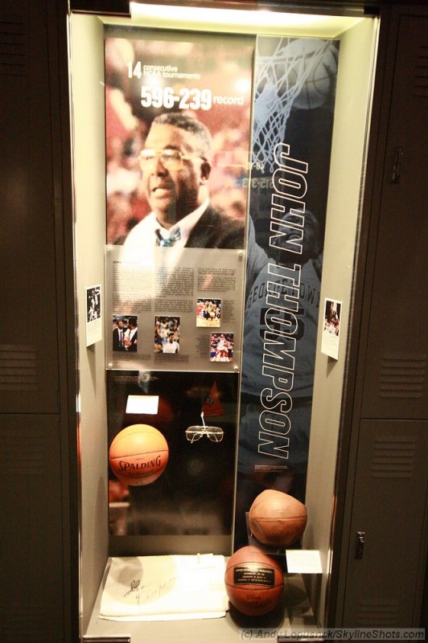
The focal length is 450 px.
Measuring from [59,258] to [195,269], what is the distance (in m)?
0.78

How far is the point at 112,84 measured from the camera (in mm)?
2162

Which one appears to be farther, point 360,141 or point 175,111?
point 175,111

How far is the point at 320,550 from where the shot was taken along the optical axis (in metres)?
2.11

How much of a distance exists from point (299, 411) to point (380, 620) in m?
1.00

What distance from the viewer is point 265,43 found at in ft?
7.03

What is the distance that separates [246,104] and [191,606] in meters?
2.49

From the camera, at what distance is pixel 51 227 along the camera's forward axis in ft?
5.65

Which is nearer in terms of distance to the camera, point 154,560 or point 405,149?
point 405,149

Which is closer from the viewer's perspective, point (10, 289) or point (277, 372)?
point (10, 289)

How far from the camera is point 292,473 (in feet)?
8.20

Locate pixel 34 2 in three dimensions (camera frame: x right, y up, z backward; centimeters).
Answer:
(-64, 114, -160)

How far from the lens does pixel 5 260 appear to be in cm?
173

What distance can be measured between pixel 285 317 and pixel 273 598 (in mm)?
1341

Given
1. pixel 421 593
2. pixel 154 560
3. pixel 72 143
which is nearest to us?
pixel 72 143

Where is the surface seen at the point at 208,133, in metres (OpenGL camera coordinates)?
(-0.03, 0.94, -2.23)

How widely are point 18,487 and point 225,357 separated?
1.14 meters

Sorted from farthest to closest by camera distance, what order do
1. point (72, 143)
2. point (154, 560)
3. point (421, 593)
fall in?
point (154, 560)
point (421, 593)
point (72, 143)

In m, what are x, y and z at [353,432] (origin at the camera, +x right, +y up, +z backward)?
(0.59, -0.47, -1.90)

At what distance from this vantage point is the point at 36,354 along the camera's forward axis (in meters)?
1.79

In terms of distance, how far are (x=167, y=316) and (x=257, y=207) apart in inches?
28.7

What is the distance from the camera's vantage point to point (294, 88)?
2.20 meters

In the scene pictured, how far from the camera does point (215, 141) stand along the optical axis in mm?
2240
